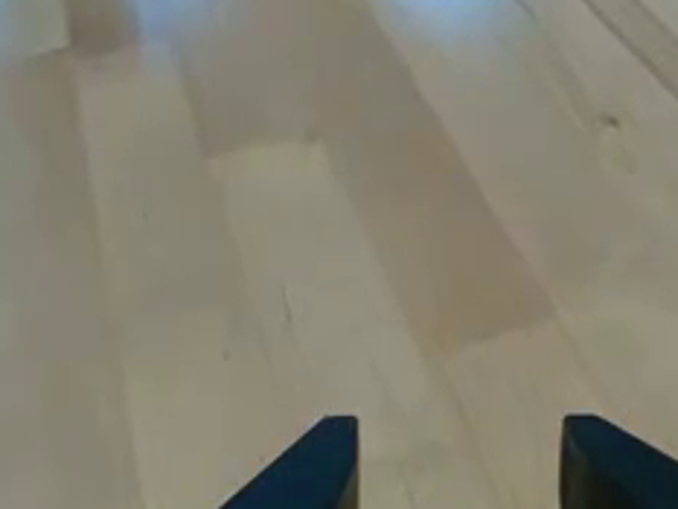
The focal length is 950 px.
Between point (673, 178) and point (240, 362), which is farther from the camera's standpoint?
point (673, 178)

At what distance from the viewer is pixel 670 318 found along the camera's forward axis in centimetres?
30.3

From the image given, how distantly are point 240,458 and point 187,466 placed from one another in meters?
0.02

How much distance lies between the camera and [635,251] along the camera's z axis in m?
0.33

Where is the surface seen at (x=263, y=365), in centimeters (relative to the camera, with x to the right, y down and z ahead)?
(-2.4, 3.6, 30.8)

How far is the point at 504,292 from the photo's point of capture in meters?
0.32

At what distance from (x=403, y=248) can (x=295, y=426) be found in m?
0.08

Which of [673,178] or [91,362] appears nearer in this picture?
[91,362]

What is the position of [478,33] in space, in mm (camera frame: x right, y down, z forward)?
(64, -100, 429)

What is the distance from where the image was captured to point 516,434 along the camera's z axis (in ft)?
0.91

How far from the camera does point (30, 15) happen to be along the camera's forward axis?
48.4 cm

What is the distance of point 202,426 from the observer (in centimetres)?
29.3

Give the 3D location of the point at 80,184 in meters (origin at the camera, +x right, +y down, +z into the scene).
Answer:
(-0.104, -0.028, 0.383)

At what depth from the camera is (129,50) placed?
45.0 cm

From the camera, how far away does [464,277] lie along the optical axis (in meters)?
0.33

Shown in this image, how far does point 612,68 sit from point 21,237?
0.825 feet

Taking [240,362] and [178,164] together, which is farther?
[178,164]

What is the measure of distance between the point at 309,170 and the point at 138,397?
0.12 m

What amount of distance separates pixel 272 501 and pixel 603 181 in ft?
0.96

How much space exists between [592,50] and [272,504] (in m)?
0.37

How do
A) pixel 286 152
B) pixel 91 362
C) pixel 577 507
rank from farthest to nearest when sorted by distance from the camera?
pixel 286 152, pixel 91 362, pixel 577 507

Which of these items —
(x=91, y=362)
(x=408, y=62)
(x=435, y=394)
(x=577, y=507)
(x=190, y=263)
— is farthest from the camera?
(x=408, y=62)

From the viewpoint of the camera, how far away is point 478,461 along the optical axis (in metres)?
0.27
